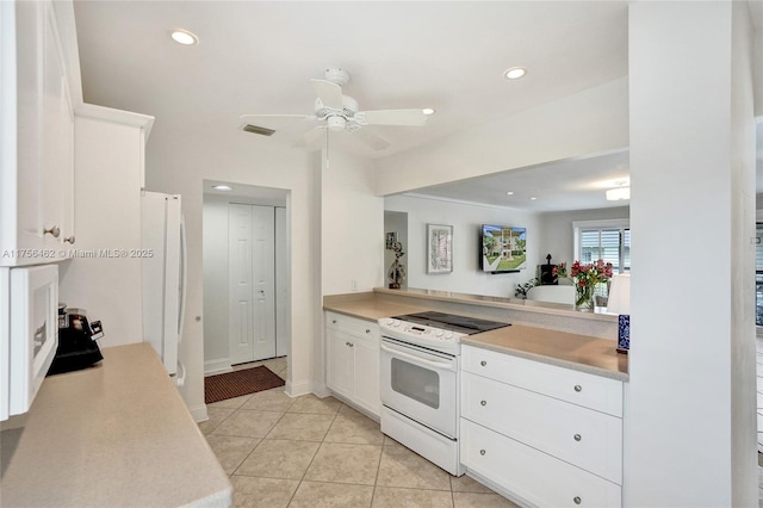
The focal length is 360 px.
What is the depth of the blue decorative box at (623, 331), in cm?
192.3
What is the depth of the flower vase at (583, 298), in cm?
238.6
